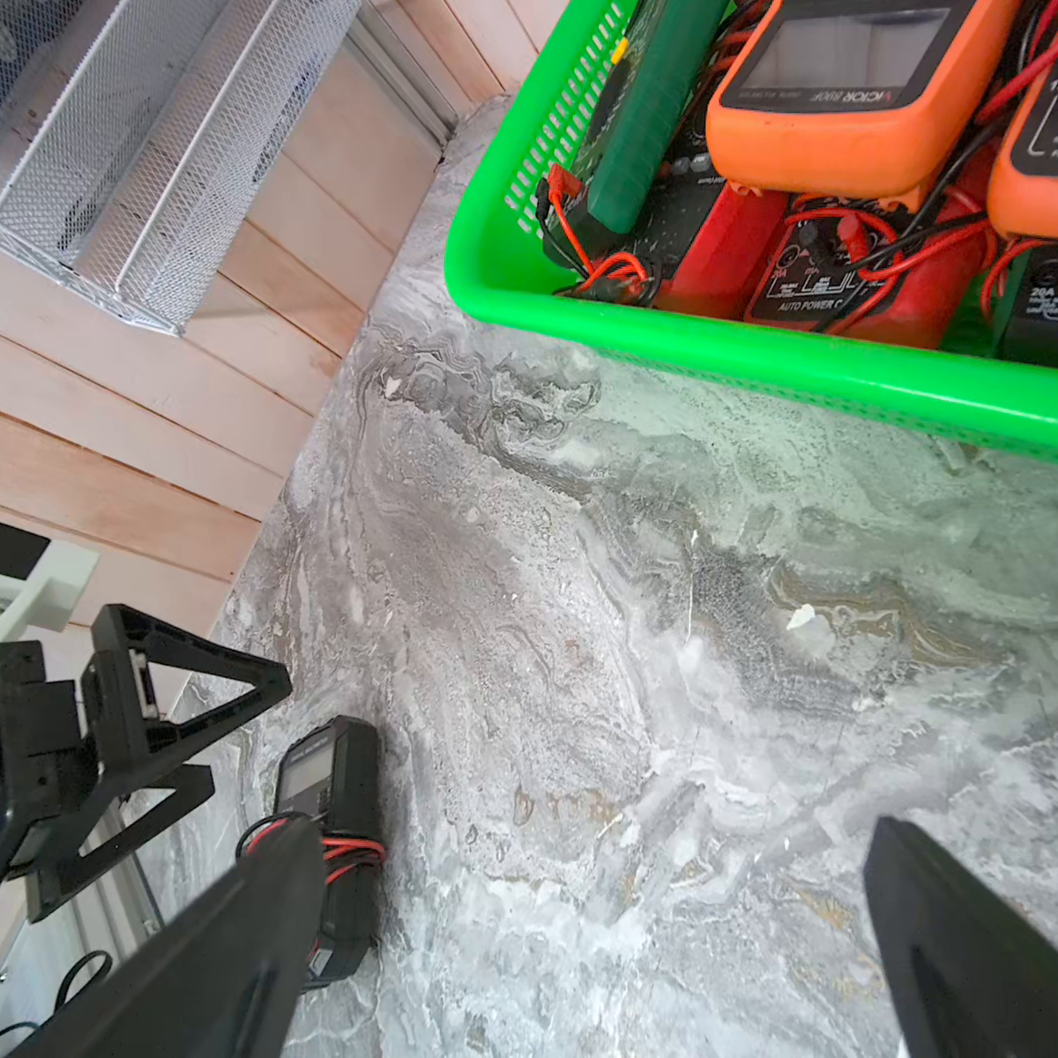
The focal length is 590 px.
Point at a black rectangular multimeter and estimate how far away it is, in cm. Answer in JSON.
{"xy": [330, 765], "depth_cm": 32.8}
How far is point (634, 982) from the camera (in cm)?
23.2
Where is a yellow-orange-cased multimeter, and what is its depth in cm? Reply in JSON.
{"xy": [847, 97], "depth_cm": 18.7}
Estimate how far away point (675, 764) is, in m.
0.25
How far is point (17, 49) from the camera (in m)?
0.40
